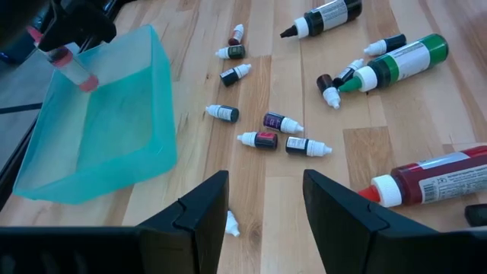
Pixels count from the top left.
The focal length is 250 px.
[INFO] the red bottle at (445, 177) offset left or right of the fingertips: right 153 millimetres
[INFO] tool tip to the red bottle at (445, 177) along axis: 80 millimetres
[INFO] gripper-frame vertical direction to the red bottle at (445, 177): down
